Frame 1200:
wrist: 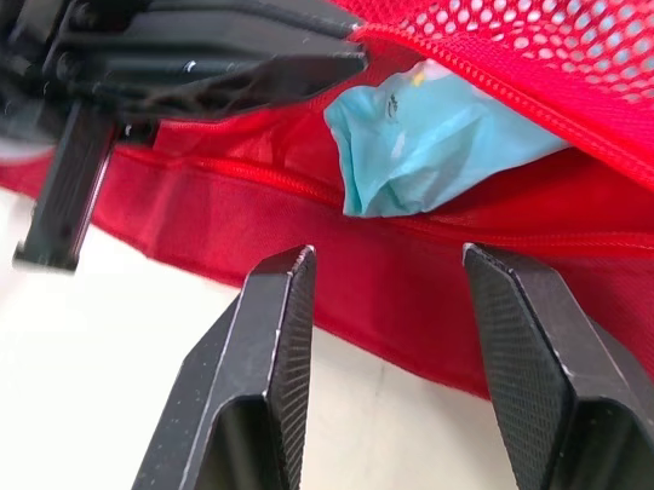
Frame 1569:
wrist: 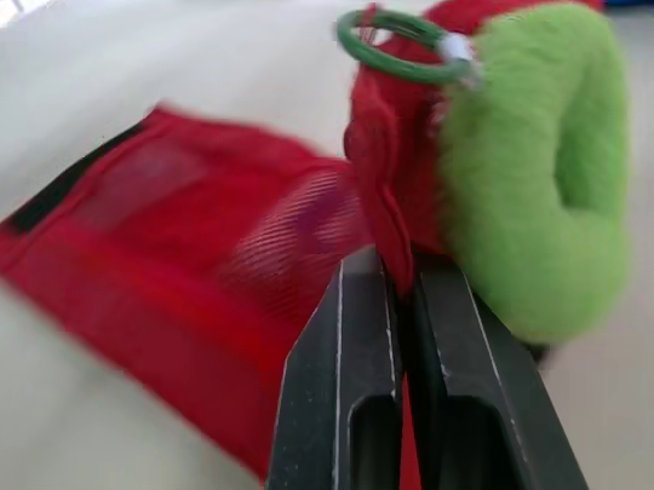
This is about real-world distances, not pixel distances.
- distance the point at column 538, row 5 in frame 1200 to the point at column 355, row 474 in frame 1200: 5 inches
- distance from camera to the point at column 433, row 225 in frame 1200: 5 inches
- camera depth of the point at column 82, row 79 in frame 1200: 5 inches
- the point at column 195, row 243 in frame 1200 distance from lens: 6 inches
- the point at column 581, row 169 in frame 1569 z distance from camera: 4 inches
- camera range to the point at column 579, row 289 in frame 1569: 3 inches
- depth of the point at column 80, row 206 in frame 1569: 13 inches
